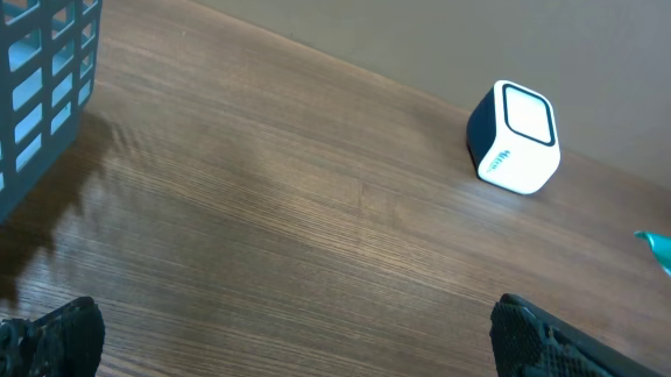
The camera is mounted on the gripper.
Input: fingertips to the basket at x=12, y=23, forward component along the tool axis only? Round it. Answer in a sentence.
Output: The along-axis distance from the fingertips to the basket at x=12, y=23 works out to 0.10 m.
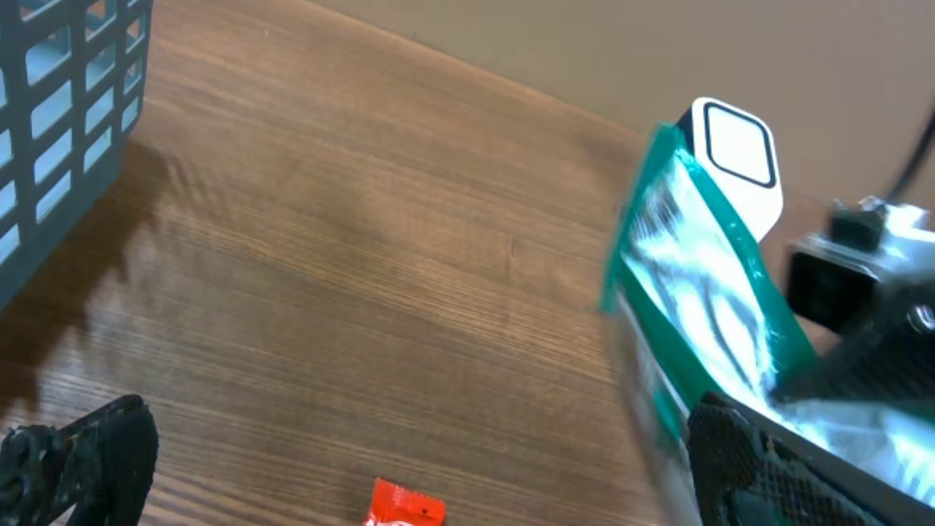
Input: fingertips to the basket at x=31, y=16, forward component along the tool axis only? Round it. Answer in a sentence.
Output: The along-axis distance from the fingertips to the basket at x=31, y=16 works out to 0.10 m.
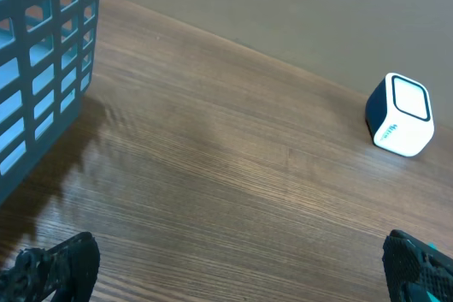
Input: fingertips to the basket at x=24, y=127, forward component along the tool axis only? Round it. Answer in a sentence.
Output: The along-axis distance from the fingertips to the basket at x=24, y=127 works out to 0.10 m.
